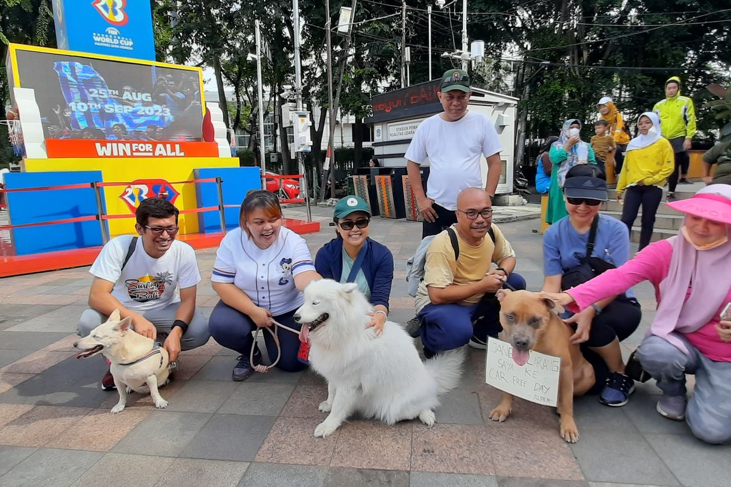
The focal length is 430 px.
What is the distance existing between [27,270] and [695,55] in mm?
22893

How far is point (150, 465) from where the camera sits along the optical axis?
2.28 m

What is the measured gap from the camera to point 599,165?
7824mm

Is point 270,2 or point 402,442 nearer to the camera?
point 402,442

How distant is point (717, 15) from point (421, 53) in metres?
11.9

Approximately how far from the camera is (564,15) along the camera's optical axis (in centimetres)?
1857

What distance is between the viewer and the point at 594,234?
2.93 m

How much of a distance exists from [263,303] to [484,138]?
2.43 m

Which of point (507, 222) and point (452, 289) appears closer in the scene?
point (452, 289)

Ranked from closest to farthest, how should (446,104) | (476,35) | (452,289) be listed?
1. (452,289)
2. (446,104)
3. (476,35)

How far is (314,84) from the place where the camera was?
69.7 feet

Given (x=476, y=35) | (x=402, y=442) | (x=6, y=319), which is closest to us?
(x=402, y=442)

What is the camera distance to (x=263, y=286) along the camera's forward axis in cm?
323

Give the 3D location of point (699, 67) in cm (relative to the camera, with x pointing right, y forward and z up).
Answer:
(1334, 1728, 703)

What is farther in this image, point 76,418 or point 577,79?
point 577,79

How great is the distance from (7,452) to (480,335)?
3.27m

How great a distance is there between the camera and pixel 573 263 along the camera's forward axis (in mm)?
2998

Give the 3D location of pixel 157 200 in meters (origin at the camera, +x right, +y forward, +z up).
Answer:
(-1.45, 3.00, 0.30)

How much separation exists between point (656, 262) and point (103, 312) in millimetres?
3572

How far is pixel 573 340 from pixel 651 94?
1883 centimetres

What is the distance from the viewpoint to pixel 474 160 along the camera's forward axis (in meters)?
3.96

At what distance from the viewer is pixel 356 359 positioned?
240 centimetres

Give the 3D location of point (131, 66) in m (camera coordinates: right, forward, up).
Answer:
(-4.80, 8.79, 3.62)
